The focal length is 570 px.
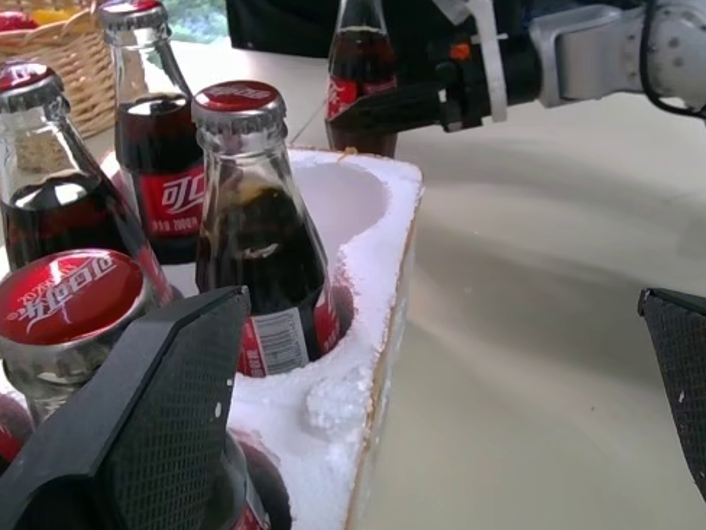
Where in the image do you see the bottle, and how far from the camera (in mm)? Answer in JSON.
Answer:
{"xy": [360, 49], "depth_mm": 375}

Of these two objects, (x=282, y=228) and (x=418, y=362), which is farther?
(x=418, y=362)

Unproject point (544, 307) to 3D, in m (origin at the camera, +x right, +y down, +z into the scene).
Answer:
(0.117, 0.026, 0.341)

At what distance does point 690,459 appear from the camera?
0.08m

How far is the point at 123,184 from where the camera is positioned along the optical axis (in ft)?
0.91

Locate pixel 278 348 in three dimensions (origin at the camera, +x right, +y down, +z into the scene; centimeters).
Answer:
(-2.6, 3.0, 20.5)

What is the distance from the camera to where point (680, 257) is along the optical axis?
382mm

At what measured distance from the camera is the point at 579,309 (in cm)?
34.0

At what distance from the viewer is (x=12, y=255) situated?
0.21 metres

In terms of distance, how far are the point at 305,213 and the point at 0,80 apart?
10.5 cm

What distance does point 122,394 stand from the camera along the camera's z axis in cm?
6.7

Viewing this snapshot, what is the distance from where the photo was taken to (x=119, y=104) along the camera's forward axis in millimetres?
268

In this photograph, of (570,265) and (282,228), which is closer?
(282,228)

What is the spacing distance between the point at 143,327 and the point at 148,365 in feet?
0.04

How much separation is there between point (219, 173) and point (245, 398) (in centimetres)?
7.2

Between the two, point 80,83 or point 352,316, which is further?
point 80,83

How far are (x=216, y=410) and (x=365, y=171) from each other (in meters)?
0.21

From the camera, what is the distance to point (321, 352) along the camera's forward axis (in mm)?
215
